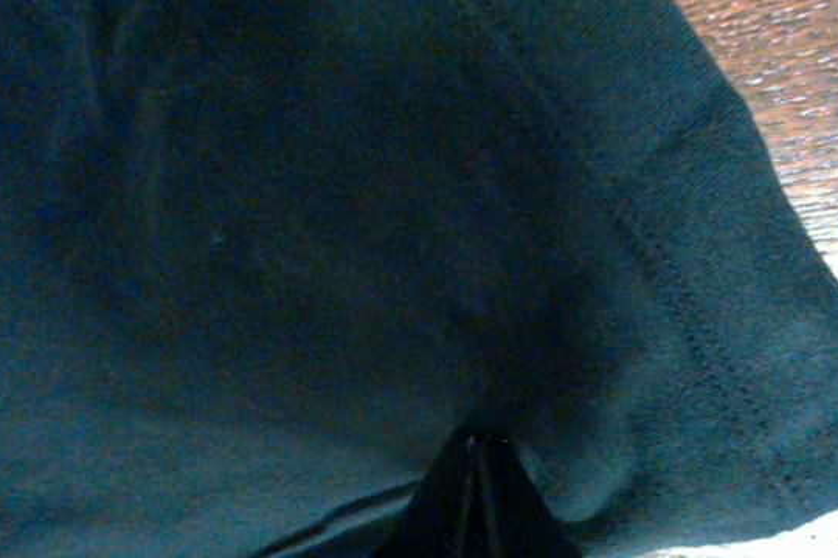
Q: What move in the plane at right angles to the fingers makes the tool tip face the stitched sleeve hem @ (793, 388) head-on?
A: right: 2.0in, up: 0.9in
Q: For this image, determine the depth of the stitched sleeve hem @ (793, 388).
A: 3.1in
